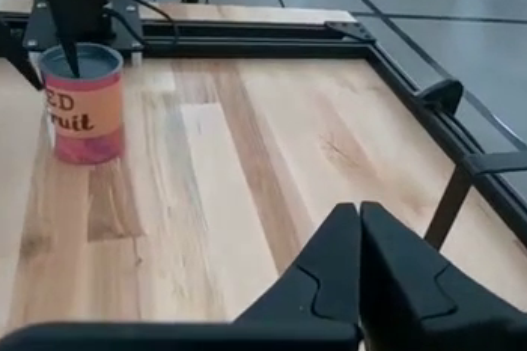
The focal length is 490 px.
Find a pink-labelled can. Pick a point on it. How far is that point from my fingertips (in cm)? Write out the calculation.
Where the fingertips would meet: pixel (355, 228), depth: about 10.9 cm
Pink-labelled can: pixel (83, 100), depth: about 38.5 cm
Ahead = object depth - fingertip depth = 38.5 - 10.9 = 27.6 cm
Right of the fingertips: about -18.8 cm
Down from the fingertips: about -5.4 cm
Straight-line distance = sqrt(ahead^2 + right^2 + down^2) = sqrt(27.6^2 + (-18.8)^2 + (-5.4)^2) = 33.8 cm
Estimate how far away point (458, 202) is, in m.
0.204
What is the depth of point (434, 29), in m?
3.335
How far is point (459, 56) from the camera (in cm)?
302.2
